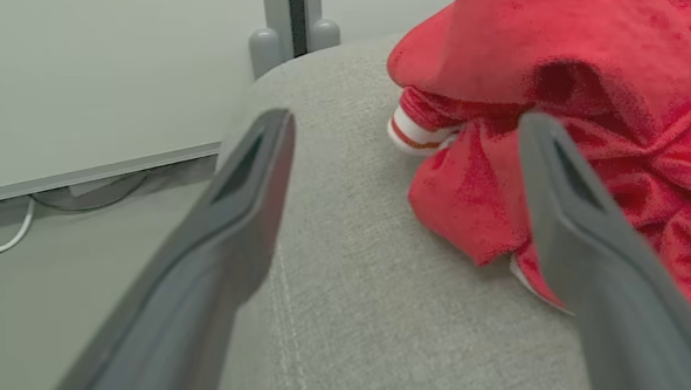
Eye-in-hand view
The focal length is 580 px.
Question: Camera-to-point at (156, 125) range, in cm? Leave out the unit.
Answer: 77.9

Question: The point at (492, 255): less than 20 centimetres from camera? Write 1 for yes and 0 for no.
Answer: 0

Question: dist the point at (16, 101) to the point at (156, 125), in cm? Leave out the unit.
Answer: 15.8

